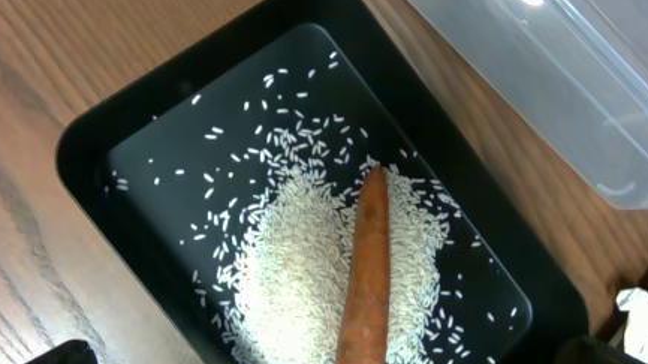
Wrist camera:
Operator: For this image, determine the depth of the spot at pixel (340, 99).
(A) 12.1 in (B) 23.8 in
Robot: A
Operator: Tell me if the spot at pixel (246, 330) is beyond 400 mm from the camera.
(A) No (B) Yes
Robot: A
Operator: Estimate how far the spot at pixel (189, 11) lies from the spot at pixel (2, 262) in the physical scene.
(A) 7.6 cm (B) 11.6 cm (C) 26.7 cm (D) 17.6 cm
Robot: D
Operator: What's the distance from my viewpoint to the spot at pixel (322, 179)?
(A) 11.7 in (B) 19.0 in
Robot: A
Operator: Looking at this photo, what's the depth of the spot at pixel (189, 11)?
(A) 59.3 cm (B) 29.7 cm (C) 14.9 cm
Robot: B
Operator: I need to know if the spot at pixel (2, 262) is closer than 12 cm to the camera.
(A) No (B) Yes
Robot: A
